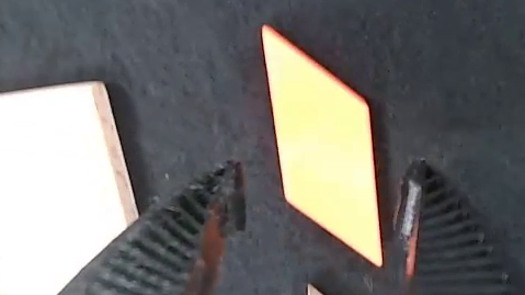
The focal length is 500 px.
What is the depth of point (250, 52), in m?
0.136
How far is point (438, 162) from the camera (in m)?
0.140
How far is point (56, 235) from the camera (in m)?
0.154
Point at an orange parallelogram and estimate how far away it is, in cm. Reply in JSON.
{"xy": [320, 116], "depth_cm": 13.2}
